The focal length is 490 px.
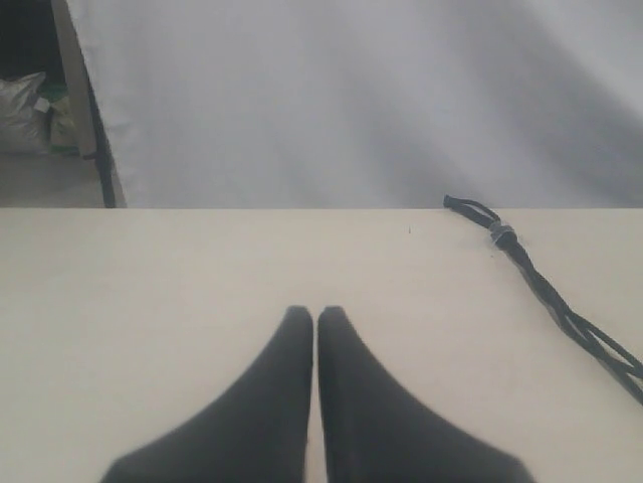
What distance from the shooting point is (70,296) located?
1.604ft

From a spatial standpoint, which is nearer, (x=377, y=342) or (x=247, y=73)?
(x=377, y=342)

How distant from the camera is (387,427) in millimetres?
66

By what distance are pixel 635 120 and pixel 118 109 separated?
30.82 inches

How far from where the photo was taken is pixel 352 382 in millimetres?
81

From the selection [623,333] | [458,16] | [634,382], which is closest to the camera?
[634,382]

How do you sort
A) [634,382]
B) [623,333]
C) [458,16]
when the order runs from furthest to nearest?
1. [458,16]
2. [623,333]
3. [634,382]

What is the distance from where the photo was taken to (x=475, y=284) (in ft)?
1.738

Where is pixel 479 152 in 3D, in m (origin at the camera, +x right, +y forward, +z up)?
(0.255, 0.791, 0.106)

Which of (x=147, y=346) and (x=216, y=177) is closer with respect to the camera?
(x=147, y=346)

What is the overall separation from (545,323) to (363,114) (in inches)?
16.26

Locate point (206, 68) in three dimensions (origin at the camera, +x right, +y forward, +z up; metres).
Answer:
(-0.164, 0.718, 0.217)

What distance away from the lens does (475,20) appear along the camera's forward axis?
726mm

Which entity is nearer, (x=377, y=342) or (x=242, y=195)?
(x=377, y=342)

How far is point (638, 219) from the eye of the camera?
70.8 cm

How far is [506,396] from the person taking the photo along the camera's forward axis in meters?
0.379

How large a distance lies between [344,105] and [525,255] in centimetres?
34.4

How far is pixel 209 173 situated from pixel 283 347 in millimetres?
702

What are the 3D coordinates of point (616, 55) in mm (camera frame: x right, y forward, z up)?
(444, 749, 244)

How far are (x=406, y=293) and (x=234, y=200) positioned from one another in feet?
1.232

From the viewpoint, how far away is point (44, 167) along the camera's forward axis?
1.586 metres

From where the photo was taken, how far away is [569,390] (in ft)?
1.282

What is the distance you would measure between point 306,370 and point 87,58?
2.425 ft
